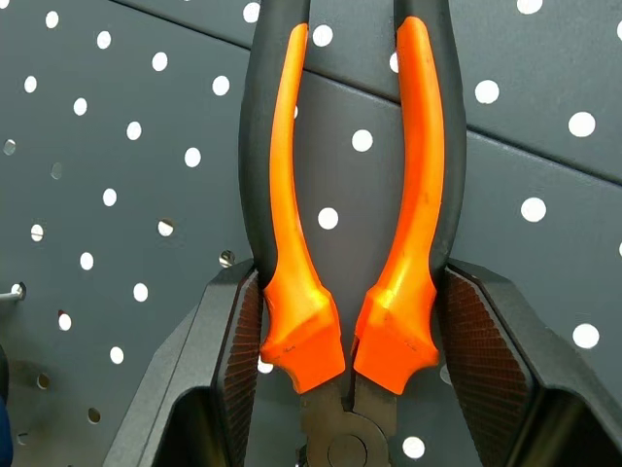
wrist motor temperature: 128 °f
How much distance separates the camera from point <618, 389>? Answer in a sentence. I'd say 0.101 m.
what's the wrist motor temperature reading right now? the wrist motor is reading 128 °f.
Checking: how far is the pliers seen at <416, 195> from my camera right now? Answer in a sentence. I'd say 0.090 m.
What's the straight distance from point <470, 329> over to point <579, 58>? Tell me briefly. Close to 0.083 m.
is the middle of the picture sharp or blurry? fairly sharp
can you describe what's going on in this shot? a pair of pliers with orange and black handles sits between two dark gripper fingers with ridged pads. behind them is a dark grey panel full of round holes, with bright light showing through many of them.
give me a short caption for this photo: pliers between gripper fingers at a pegboard
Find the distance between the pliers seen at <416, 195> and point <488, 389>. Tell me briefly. Around 0.044 m.
